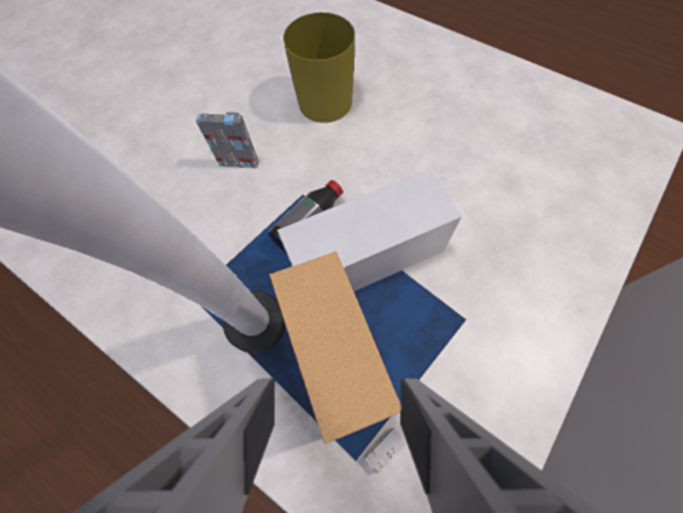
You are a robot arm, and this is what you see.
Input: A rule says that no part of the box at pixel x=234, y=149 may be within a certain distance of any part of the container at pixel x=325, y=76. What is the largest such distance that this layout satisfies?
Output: 0.13 meters
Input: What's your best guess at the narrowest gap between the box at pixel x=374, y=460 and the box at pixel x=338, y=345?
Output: 0.02 meters
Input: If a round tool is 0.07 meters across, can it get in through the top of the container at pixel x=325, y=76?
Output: yes
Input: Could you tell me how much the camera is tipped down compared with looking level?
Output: 65°
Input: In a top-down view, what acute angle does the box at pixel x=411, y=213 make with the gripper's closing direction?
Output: 24°
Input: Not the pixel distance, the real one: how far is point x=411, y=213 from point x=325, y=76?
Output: 0.29 meters
